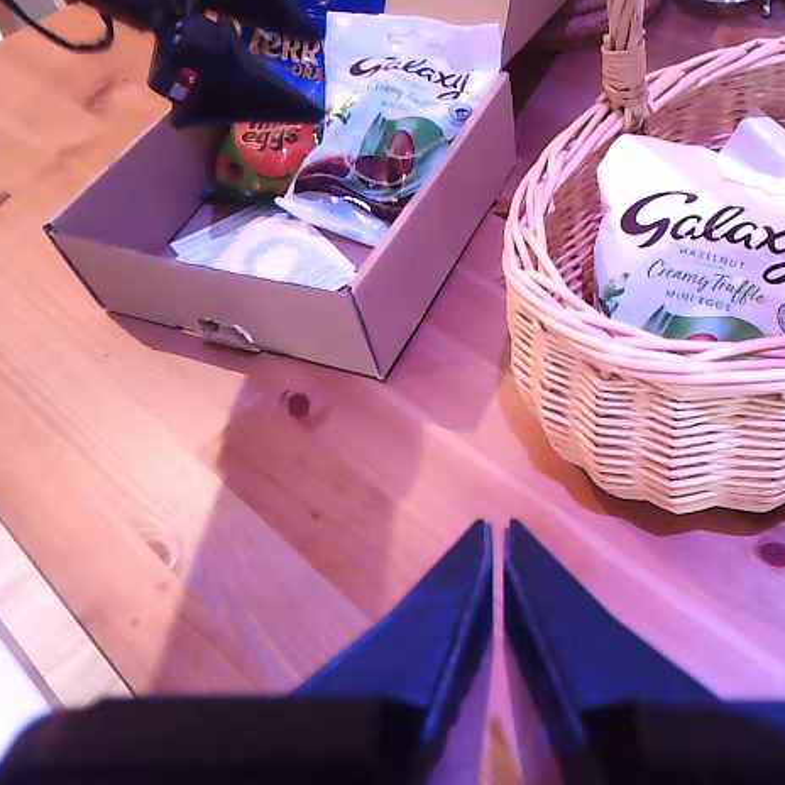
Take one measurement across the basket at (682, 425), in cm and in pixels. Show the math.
Actual span ~ 21.4 cm
Opposite edges: (759, 41), (759, 511)
Span in pixels = 511 - 41 = 470 px
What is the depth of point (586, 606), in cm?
9.8
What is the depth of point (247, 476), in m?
0.39
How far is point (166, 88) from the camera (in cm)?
38.7
